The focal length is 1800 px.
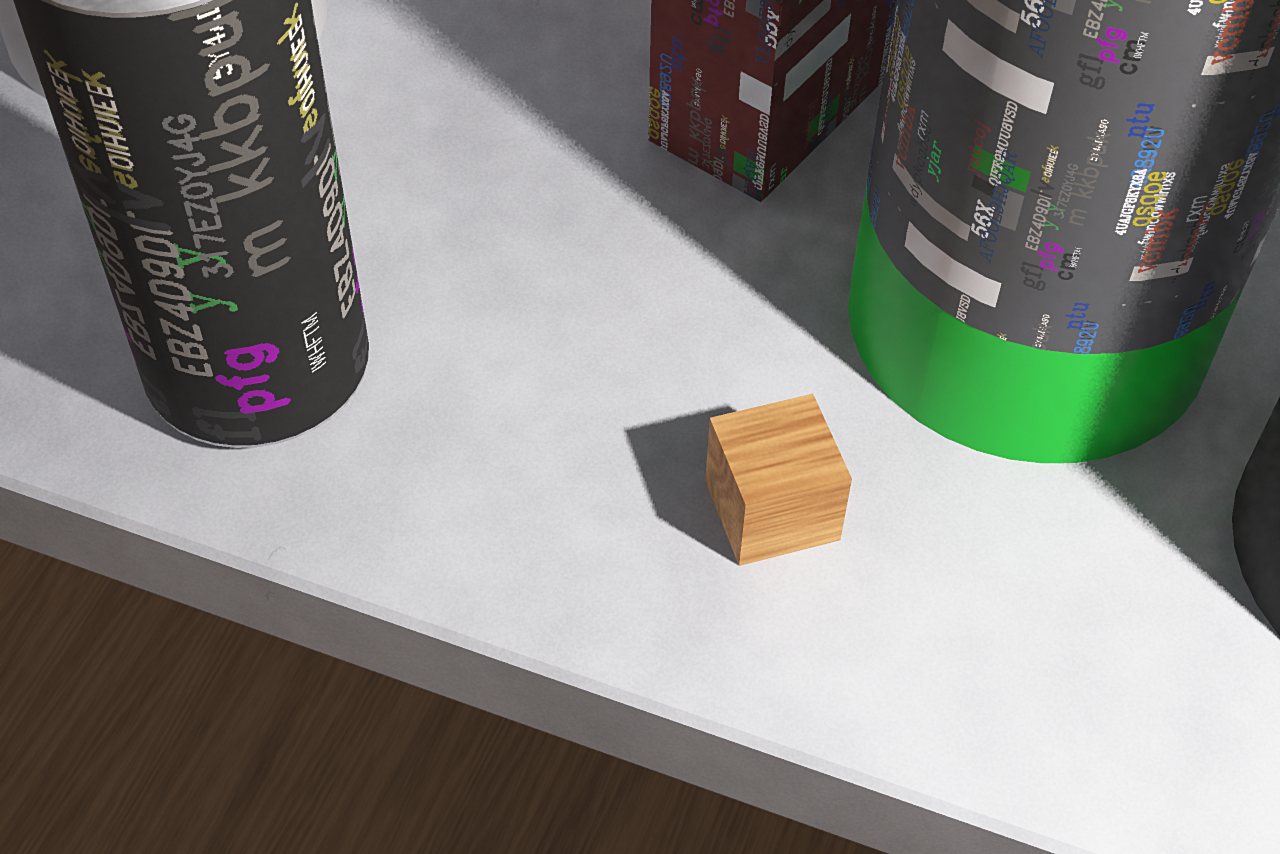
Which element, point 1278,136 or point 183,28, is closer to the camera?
point 183,28

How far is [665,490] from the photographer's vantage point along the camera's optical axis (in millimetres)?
408

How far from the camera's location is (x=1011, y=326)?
0.379 metres

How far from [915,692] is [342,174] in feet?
0.661

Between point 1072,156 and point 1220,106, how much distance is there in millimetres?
28

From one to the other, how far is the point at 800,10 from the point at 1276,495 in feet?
0.503

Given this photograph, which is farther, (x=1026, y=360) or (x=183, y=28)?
(x=1026, y=360)

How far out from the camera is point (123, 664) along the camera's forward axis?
43.45 inches

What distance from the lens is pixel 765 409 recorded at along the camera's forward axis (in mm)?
392

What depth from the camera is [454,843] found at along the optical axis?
1037 mm

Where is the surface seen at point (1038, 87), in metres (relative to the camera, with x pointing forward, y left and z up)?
(0.330, -0.073, 0.062)

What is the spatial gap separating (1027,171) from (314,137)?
13.9 centimetres

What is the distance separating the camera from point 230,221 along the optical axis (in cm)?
35.1

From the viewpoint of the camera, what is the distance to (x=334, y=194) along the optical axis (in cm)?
37.4

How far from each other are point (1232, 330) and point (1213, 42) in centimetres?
14.0

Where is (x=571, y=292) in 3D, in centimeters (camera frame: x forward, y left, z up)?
(44.3, 1.7, 3.3)

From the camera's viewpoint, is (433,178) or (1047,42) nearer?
(1047,42)

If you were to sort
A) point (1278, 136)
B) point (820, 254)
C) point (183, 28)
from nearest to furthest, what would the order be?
point (183, 28) < point (1278, 136) < point (820, 254)

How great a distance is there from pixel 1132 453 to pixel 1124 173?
0.096 m

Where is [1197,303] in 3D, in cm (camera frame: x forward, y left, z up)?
(37.6, -11.7, 2.6)

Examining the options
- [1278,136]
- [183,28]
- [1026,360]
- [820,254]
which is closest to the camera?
[183,28]

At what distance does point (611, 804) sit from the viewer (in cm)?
105.3

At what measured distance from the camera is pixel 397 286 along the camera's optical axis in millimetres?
443
